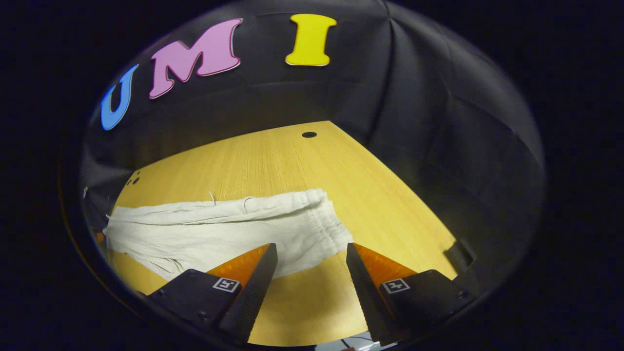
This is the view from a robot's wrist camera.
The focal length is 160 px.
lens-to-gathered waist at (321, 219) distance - 25.2 centimetres.
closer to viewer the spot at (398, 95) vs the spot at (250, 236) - The spot at (250, 236).
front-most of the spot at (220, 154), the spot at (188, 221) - The spot at (188, 221).
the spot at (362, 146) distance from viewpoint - 49.7 centimetres.
